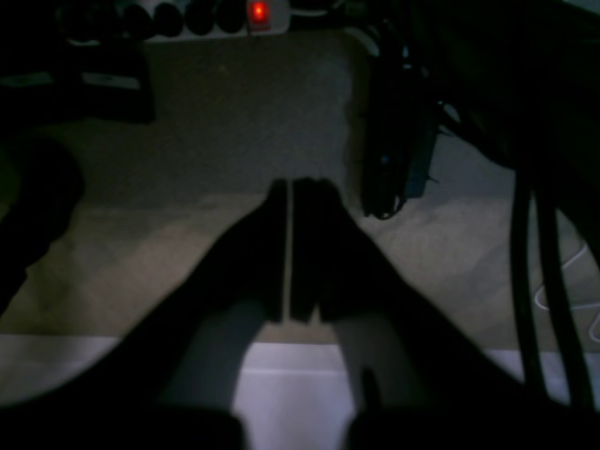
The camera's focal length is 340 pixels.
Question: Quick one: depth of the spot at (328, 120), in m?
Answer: Around 0.666 m

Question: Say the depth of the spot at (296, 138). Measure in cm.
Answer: Around 68.8 cm

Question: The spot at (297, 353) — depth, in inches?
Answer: Around 40.6 in

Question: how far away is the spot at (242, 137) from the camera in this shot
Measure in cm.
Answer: Around 68.8 cm

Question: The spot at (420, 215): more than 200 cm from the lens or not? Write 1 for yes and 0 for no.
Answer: 0

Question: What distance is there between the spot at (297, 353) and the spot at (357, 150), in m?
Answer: Around 0.650 m

